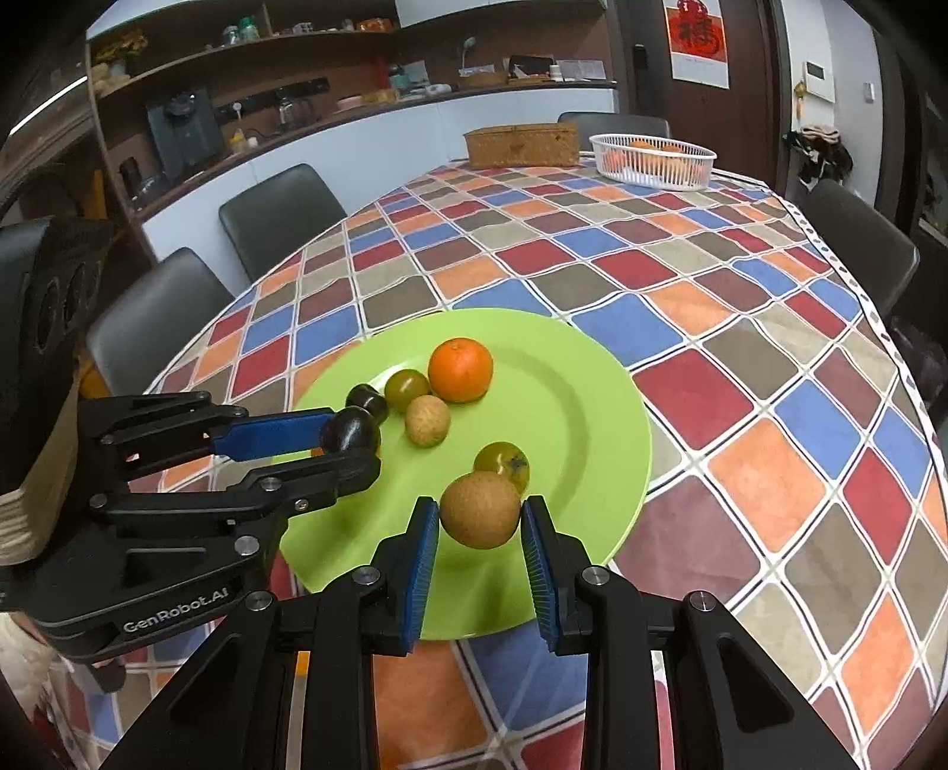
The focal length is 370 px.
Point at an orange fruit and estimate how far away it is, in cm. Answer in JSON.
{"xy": [459, 365], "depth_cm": 20.9}
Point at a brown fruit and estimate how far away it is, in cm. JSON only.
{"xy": [479, 506], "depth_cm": 11.4}
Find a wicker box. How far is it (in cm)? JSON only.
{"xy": [534, 143], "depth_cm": 64.4}
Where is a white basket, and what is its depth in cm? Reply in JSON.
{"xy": [666, 164], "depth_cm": 48.7}
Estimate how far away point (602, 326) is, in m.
0.265
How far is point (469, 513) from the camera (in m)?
0.114
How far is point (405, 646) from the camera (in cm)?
6.4
